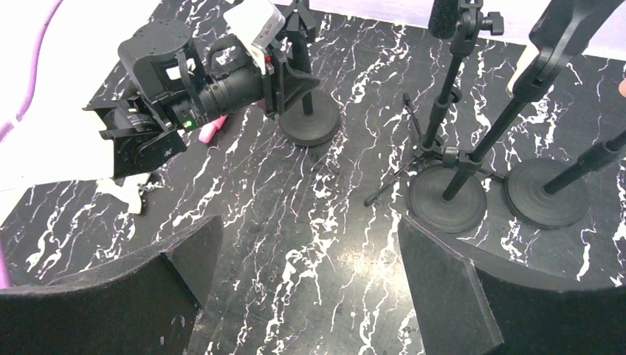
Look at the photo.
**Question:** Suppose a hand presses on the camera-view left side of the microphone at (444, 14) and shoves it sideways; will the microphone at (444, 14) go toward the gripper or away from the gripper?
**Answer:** Away from the gripper

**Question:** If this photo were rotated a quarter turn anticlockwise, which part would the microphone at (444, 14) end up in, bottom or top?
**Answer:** Top

